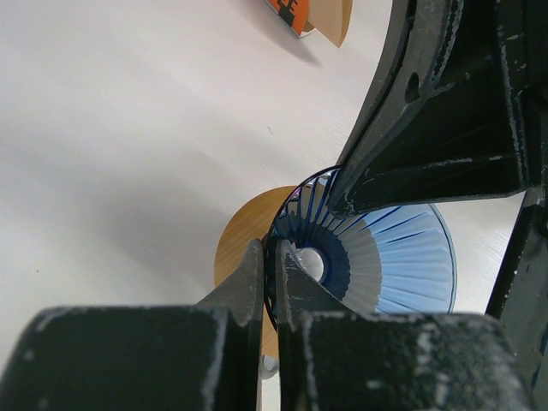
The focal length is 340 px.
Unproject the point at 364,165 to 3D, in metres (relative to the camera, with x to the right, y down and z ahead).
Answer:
(0.036, -0.018, 0.139)

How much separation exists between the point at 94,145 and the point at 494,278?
1.474 ft

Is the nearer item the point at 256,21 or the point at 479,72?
the point at 479,72

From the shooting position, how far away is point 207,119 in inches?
13.55

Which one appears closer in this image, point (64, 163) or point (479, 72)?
point (479, 72)

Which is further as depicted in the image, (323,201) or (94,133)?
(94,133)

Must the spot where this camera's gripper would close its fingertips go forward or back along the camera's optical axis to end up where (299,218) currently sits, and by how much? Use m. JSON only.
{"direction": "forward", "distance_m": 0.025}

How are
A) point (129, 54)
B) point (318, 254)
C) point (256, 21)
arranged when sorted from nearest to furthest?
point (318, 254) → point (129, 54) → point (256, 21)

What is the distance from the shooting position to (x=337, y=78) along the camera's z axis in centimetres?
39.1

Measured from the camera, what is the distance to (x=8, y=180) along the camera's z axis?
0.29m

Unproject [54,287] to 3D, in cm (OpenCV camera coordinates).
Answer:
(-18.9, 6.7, 28.1)

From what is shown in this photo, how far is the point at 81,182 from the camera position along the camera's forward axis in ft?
1.00

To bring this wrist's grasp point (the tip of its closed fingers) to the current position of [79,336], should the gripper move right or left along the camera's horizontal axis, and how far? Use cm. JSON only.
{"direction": "left", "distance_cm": 1.8}

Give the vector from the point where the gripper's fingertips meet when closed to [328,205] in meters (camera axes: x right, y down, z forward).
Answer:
(0.027, -0.019, 0.017)

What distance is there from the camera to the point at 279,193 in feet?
0.80

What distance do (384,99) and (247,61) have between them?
0.28 meters

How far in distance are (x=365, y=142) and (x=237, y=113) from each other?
0.24 meters

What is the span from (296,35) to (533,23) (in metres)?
0.35

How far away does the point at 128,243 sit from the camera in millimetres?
302

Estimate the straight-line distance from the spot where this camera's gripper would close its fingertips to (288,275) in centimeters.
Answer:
4.9

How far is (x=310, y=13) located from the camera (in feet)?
1.21

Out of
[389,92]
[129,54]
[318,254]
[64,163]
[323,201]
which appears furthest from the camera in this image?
[129,54]

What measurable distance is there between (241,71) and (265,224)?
21.1 centimetres

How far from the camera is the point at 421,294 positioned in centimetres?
17.9

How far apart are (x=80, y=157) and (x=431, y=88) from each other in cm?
31.0

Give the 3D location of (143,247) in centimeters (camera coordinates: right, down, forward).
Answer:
(-12.2, 3.6, 30.4)

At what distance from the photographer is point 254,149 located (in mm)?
348
